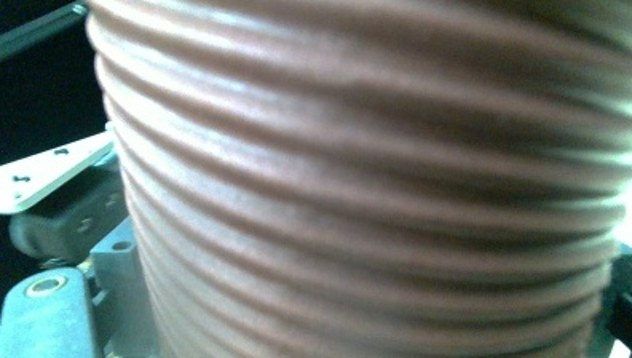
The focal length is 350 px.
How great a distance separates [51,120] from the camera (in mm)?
1061

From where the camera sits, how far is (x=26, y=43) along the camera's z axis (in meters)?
0.983

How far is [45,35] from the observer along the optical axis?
1003 millimetres

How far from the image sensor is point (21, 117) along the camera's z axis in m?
1.014

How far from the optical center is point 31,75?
39.55 inches

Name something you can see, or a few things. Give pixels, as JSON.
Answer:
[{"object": "cup", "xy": [372, 192]}]

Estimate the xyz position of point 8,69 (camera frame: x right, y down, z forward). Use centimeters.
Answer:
(-88.5, -31.5, 97.5)

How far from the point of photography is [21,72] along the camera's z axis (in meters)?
0.992

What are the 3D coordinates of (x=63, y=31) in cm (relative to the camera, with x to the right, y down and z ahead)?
(-76.5, -44.7, 102.4)

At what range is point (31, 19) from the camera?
983 mm

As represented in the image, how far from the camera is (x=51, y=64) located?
1.027 metres
